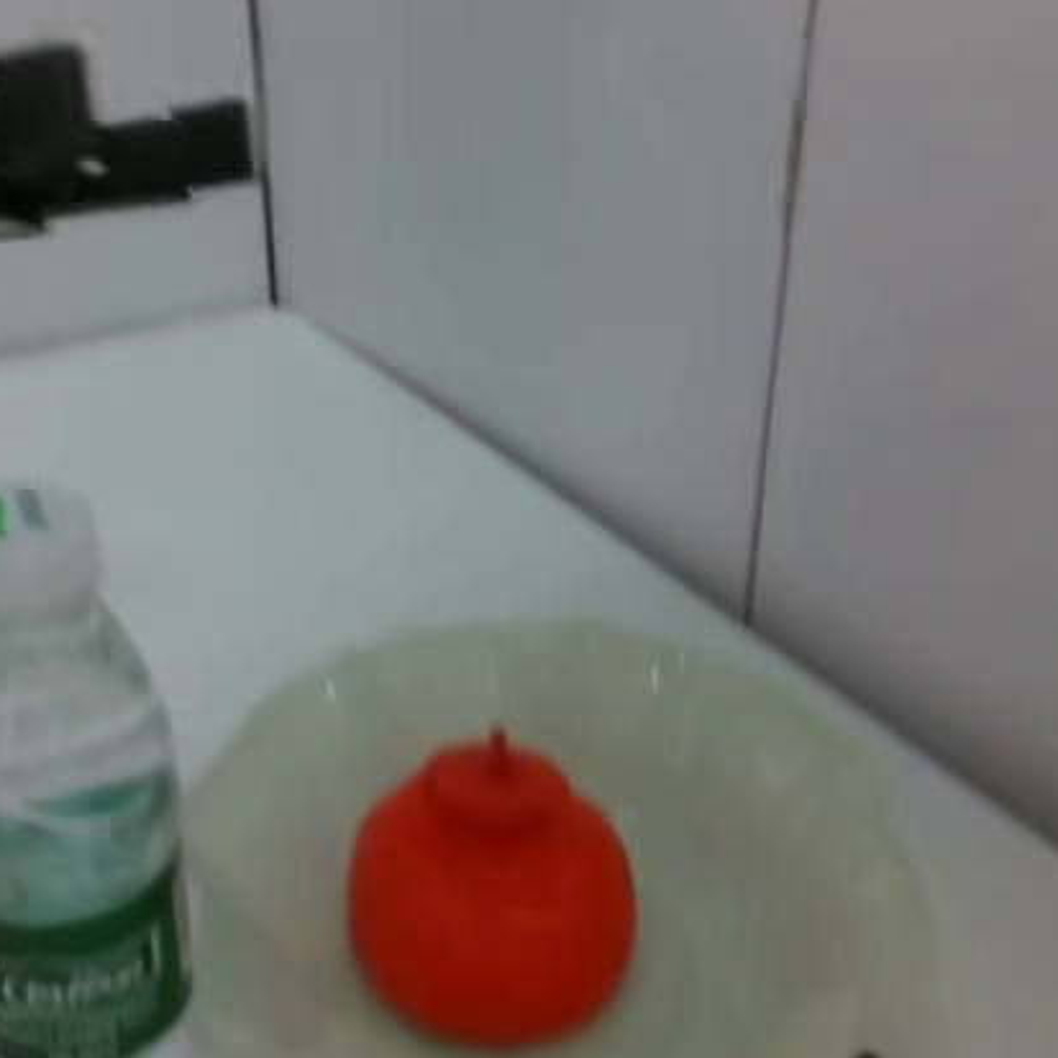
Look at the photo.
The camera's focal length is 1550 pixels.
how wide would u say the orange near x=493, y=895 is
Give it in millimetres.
About 88 millimeters.
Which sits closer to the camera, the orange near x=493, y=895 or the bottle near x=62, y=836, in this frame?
The bottle.
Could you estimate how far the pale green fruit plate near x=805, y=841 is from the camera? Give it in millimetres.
About 490 millimeters.
